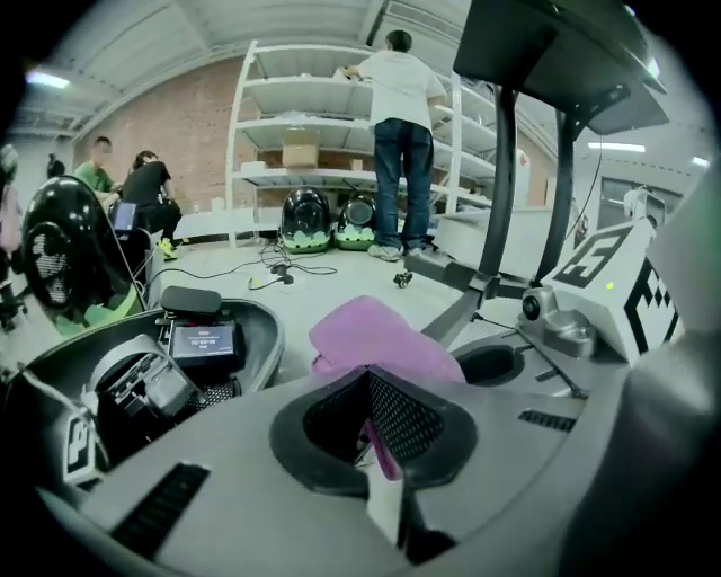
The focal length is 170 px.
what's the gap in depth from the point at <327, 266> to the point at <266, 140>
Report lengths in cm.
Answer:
38.9
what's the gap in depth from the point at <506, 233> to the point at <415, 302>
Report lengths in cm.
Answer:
19.8
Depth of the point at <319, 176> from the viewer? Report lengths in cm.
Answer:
120.8
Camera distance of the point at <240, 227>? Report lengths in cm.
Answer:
118.0
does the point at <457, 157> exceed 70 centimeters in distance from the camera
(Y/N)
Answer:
Y
